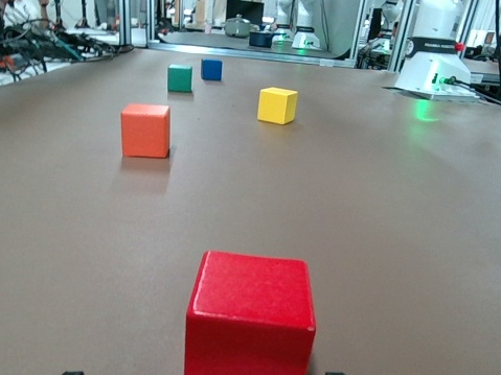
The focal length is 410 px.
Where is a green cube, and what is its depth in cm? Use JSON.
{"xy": [180, 75], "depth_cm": 85.6}
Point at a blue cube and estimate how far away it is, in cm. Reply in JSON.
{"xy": [212, 67], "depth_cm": 107.5}
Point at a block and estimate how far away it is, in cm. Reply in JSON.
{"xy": [250, 313], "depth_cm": 15.6}
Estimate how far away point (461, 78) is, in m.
1.12
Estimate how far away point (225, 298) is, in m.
0.16
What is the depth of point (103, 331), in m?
0.21
